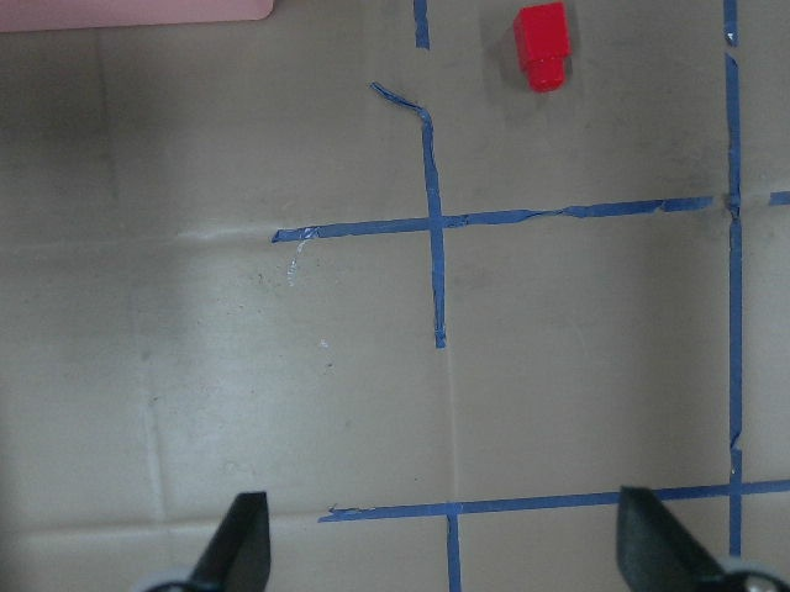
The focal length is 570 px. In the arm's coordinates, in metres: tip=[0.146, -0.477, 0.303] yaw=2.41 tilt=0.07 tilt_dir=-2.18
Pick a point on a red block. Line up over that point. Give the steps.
Red block: at (541, 25)
Spot straight below the gripper: (417, 350)
Gap right in the image ≈ 0.094 m
Gap up in the image ≈ 0.239 m
Image right, in the arm's axes = (cos(yaw), sin(yaw)) = (cos(2.41), sin(2.41)) = (-0.744, 0.668)
Image up, in the arm's axes = (-sin(yaw), cos(yaw)) = (-0.668, -0.744)
Move = gap right · image right + gap up · image up = 0.094 · (-0.744, 0.668) + 0.239 · (-0.668, -0.744) = (-0.230, -0.115) m
Target = tip + move = (0.146, -0.477) + (-0.230, -0.115) = (-0.084, -0.592) m
Length of the move = √((-0.230)² + (-0.115)²) = 0.257 m
Already lined up (within 0.02 m)? 0.257 ≥ 0.02, so no
